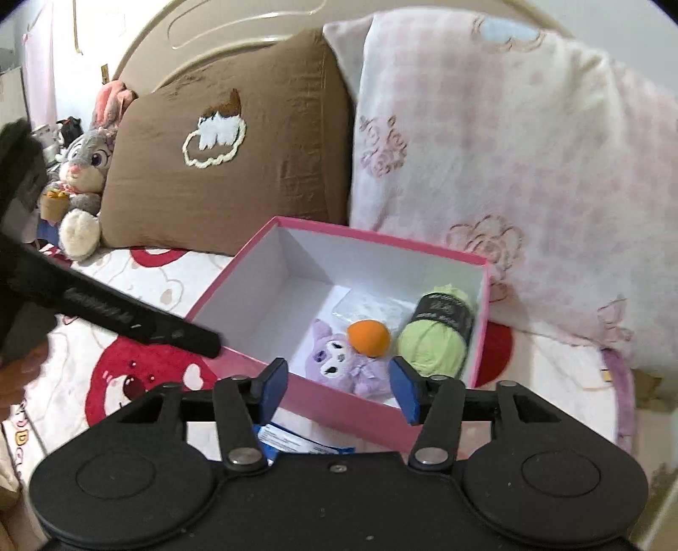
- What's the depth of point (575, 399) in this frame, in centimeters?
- 29.2 cm
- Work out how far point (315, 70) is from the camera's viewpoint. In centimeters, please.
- 34.2 cm
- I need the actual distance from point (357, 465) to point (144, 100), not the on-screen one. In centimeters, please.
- 83.3 cm
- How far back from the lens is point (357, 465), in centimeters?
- 5.5 cm
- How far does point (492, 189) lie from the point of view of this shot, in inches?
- 12.6 in
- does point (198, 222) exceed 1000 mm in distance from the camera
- no
